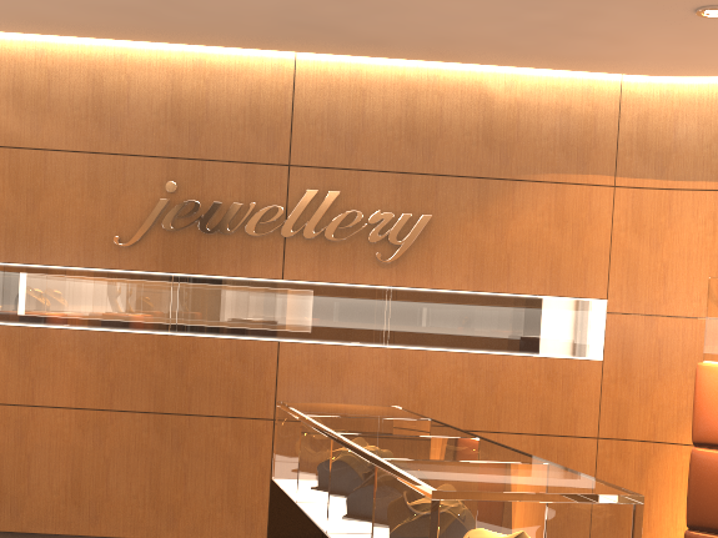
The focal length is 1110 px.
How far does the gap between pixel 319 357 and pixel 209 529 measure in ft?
4.40

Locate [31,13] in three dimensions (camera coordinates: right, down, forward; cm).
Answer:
(-192, -150, 659)

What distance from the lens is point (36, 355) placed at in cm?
714

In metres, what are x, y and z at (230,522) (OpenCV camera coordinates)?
(-0.84, 1.66, 7.16)

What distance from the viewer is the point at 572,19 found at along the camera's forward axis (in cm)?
607

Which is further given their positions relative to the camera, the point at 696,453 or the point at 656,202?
the point at 656,202

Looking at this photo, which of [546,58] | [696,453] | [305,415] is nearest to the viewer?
[305,415]

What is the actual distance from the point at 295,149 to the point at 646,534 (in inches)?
135

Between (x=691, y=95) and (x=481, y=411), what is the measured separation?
2.47 m

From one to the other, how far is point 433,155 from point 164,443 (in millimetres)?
2582

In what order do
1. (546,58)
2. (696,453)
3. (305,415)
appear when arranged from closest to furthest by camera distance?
(305,415) → (696,453) → (546,58)

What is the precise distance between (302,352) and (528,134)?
206 centimetres

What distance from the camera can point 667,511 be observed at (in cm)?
723

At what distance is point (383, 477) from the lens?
329cm

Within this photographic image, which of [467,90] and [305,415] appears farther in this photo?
[467,90]

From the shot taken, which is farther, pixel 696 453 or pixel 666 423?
pixel 666 423

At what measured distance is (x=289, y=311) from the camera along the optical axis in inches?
285

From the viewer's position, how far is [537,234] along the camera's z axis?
7.33m

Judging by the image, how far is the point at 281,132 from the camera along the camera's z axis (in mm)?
7269

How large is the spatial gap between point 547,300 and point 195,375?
236 centimetres

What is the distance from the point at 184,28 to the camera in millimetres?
6737

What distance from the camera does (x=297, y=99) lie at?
7.28 m

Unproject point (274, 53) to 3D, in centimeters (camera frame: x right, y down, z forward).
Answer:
(-55, -140, 729)
